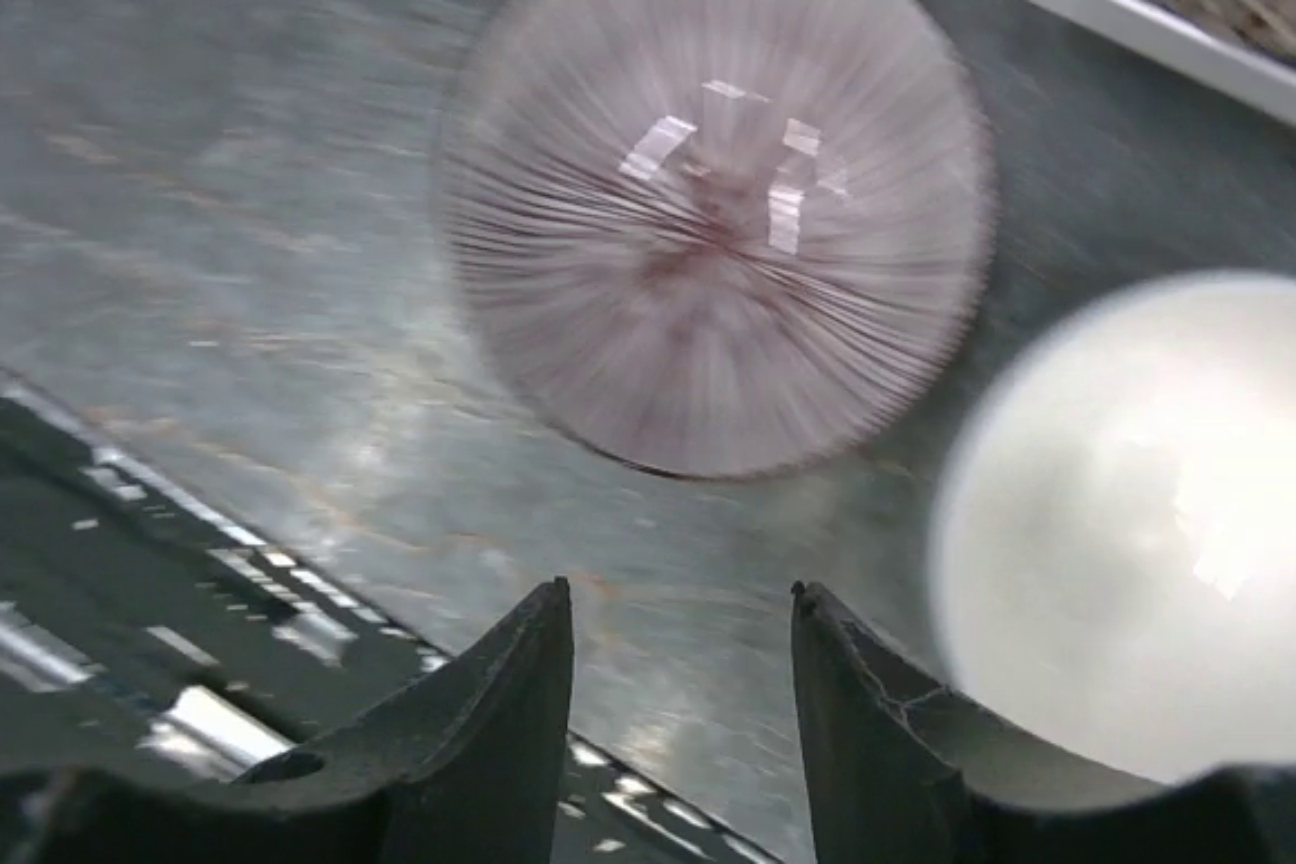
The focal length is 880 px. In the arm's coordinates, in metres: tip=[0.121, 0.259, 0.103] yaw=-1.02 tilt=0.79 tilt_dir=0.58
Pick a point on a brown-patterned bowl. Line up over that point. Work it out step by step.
Brown-patterned bowl: pixel (720, 181)
Spot straight below the gripper: (691, 540)
Error right in the image ≈ 0.008 m
Error up in the image ≈ 0.096 m
Image right, in the arm's axes = (cos(yaw), sin(yaw)) = (cos(-1.02), sin(-1.02)) = (0.523, -0.852)
Image up, in the arm's axes = (-sin(yaw), cos(yaw)) = (0.852, 0.523)
Move = error right · image right + error up · image up = 0.008 · (0.523, -0.852) + 0.096 · (0.852, 0.523) = (0.086, 0.043) m
Goal = tip + move = (0.121, 0.259) + (0.086, 0.043) = (0.207, 0.302) m
Length of the move = √(0.086² + 0.043²) = 0.096 m
Already lined up (within 0.02 m)? 0.096 ≥ 0.02, so no
